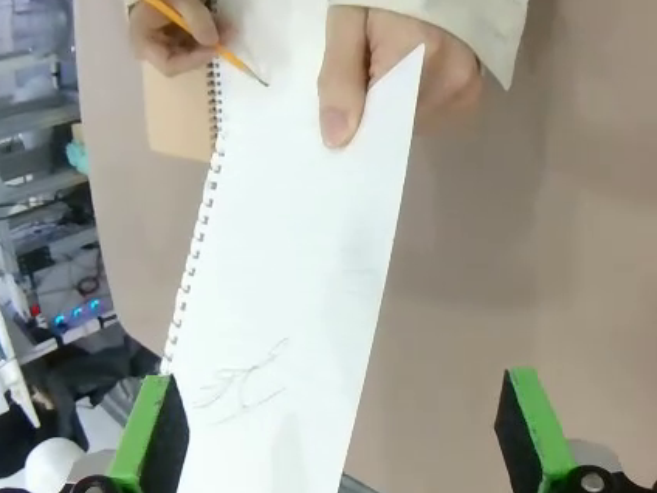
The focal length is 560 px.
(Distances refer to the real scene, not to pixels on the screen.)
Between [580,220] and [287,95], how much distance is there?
0.815 feet

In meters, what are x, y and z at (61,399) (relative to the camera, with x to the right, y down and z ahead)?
(-1.383, 0.766, 2.595)

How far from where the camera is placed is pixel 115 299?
0.832 meters

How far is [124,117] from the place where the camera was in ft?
2.104

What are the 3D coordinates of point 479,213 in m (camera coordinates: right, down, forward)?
(0.098, -0.022, 0.356)

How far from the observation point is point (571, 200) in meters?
0.309

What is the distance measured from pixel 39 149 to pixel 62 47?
54.4cm

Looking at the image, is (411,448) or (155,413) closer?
(155,413)

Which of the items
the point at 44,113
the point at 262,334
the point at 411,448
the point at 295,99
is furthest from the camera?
the point at 44,113

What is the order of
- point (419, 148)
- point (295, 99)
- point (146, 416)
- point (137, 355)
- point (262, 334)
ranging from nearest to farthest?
point (146, 416)
point (262, 334)
point (419, 148)
point (295, 99)
point (137, 355)

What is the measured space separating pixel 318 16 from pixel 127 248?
46.8cm

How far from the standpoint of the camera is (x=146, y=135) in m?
0.616

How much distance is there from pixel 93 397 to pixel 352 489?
245.2cm

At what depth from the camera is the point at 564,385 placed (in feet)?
1.143

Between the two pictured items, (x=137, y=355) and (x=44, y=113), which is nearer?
(x=44, y=113)

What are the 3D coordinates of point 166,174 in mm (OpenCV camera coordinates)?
(-182, -80, 609)

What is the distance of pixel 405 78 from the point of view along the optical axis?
0.209 metres

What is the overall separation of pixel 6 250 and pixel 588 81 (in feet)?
7.632

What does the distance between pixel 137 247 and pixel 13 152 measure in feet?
5.762

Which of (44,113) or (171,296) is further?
(44,113)

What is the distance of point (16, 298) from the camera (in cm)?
263.3

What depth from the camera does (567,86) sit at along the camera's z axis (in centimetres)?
28.9

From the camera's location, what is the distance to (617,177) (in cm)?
28.5
